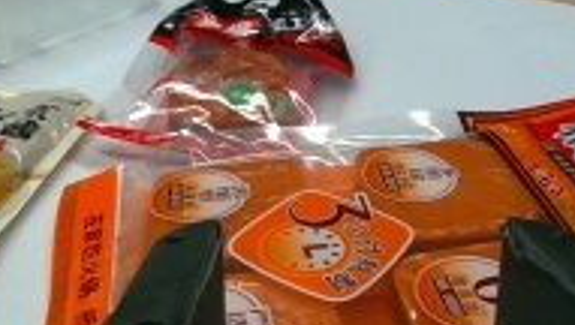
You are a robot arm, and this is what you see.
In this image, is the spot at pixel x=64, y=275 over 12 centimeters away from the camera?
Yes
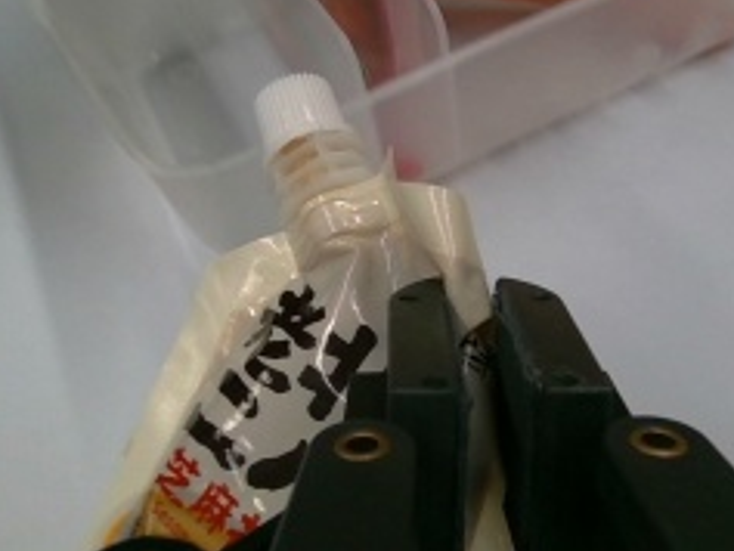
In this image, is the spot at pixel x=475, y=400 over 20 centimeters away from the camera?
No
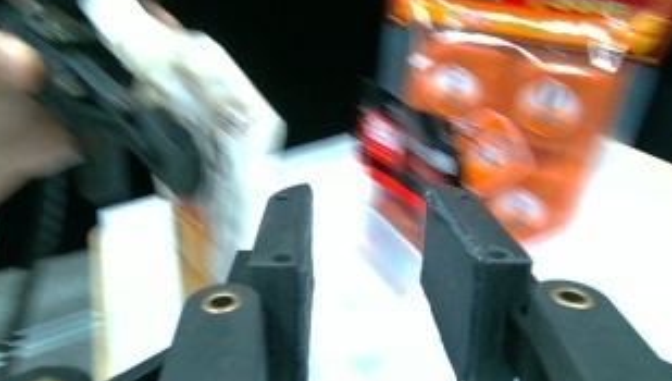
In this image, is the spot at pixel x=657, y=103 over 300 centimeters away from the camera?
No
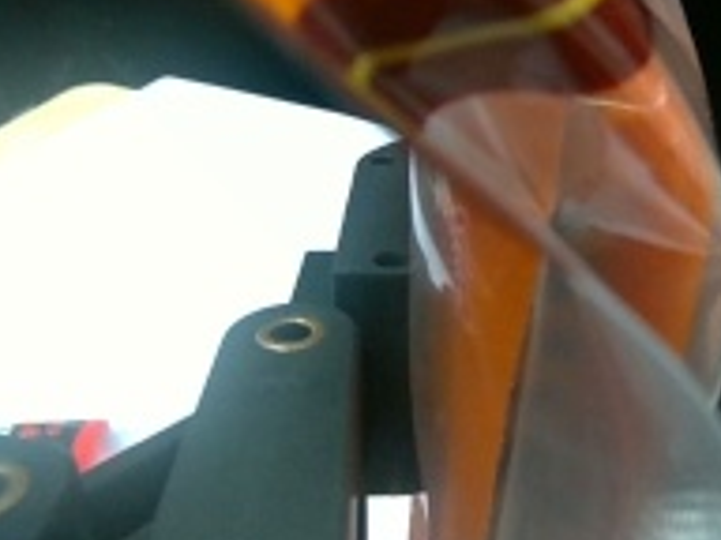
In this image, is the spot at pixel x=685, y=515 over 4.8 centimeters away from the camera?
Yes
